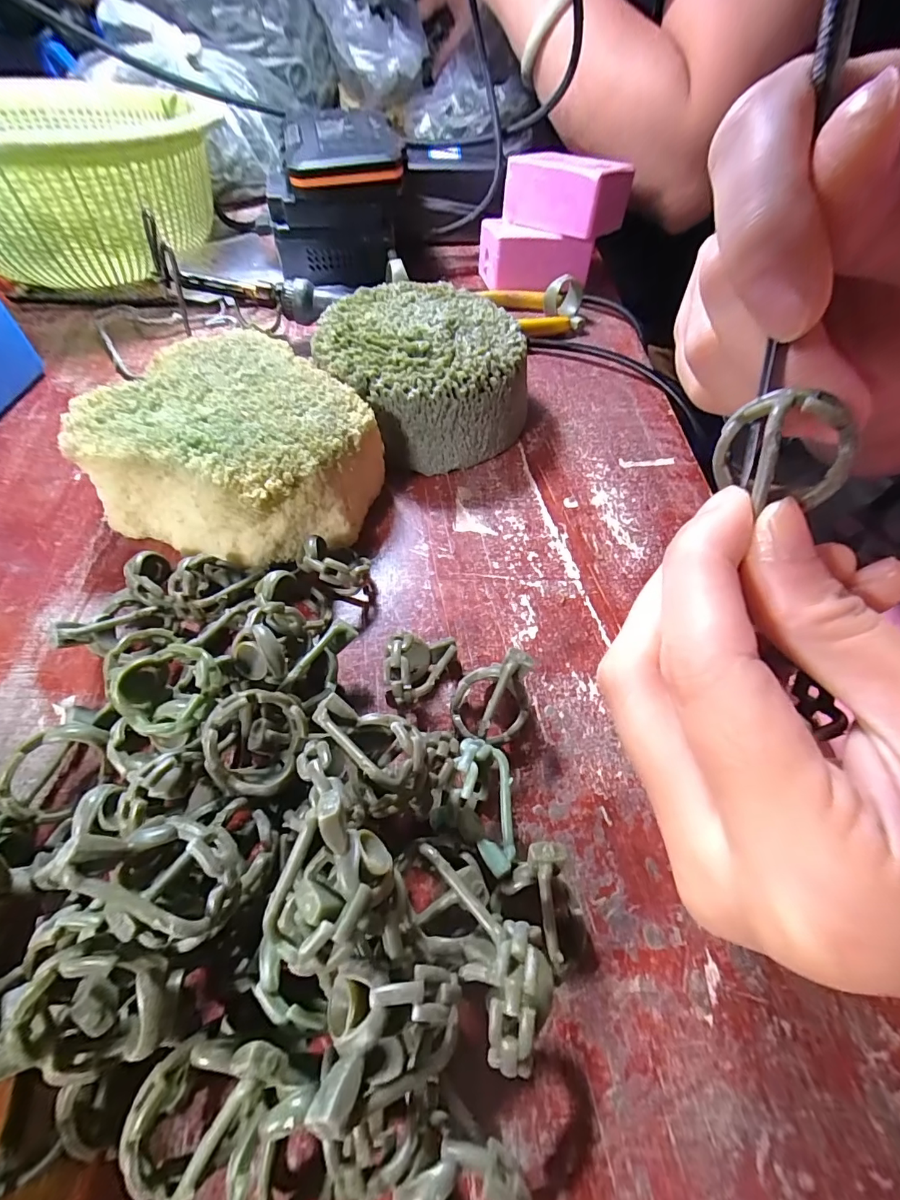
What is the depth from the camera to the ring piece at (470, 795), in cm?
12.3
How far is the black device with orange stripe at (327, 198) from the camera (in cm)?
31.4
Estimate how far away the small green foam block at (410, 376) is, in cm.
23.0
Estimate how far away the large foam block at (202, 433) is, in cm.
19.8
